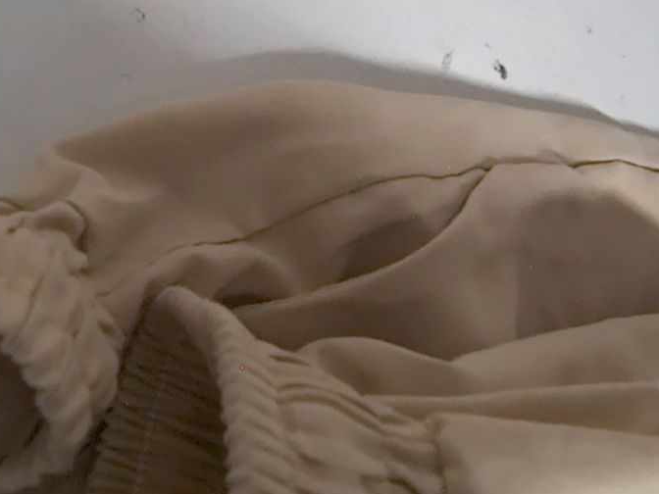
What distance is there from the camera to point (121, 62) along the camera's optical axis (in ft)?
0.49

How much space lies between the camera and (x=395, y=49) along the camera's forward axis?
0.649 feet

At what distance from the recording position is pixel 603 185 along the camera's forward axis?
0.815 ft

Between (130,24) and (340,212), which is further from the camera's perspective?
(340,212)

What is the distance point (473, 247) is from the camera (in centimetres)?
20.0

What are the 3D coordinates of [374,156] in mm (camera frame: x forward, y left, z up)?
(187, -11, 24)

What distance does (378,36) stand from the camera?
194 millimetres

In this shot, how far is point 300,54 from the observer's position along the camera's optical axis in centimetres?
17.9

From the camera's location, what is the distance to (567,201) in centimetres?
23.4

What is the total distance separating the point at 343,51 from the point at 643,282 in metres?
0.14

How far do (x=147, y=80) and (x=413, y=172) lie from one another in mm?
80

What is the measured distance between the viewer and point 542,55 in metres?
0.23

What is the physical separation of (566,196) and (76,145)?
164 millimetres

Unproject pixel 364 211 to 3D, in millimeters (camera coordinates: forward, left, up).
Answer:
(181, -8, 10)
